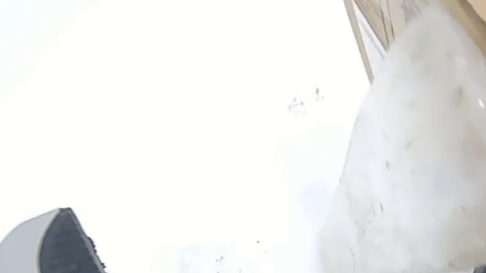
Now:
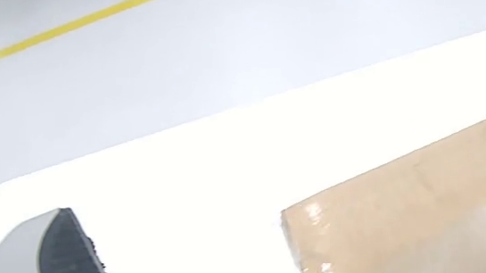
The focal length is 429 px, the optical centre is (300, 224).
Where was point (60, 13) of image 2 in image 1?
out of view
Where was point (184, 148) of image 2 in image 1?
out of view
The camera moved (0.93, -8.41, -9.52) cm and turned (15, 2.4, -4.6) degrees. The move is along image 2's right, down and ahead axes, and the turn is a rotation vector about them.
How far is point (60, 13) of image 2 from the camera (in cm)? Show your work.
Same point in image 1: out of view, so can't triangulate
Depth: about 213.3 cm
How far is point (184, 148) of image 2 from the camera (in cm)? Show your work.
Same point in image 1: out of view, so can't triangulate
Depth: about 51.4 cm
